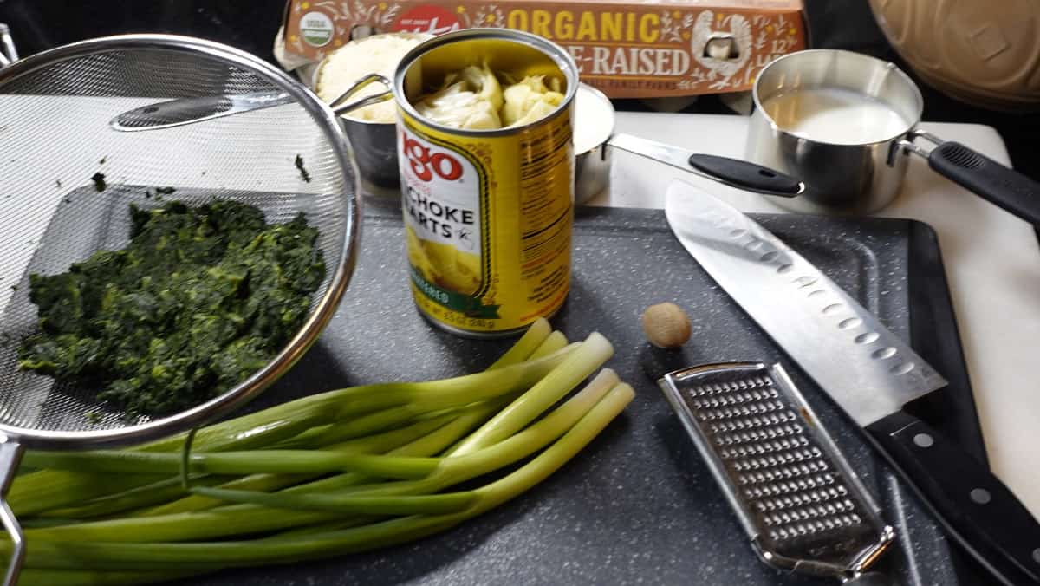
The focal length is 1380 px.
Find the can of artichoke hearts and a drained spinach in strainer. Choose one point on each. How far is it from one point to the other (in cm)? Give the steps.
Can of artichoke hearts: at (487, 177), depth ≈ 55.3 cm
Drained spinach in strainer: at (177, 307), depth ≈ 59.0 cm
Gap across the image ≈ 14.3 cm
Depth gap = 59.0 - 55.3 = 3.7 cm
Total distance = √(gap across the image² + depth gap²) = √(14.3² + 3.7²) = 14.8 cm
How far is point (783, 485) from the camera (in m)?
0.550
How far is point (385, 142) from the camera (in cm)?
66.6
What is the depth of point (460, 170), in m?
0.554
